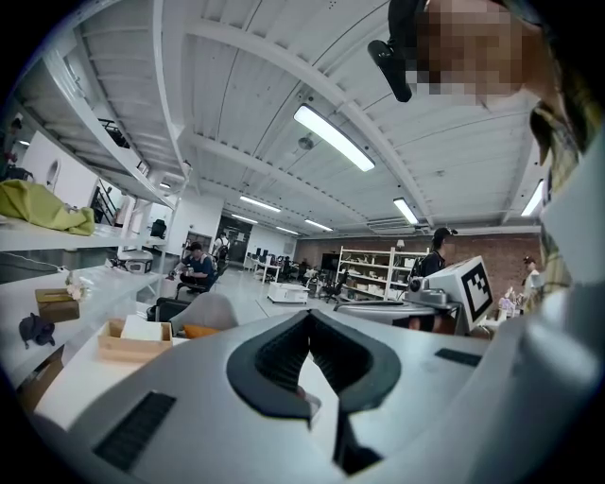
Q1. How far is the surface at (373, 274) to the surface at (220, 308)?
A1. Around 14.4 feet.

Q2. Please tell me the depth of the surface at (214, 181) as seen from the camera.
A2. 13.6 feet.

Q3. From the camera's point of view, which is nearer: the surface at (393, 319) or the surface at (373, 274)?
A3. The surface at (393, 319) is in front.

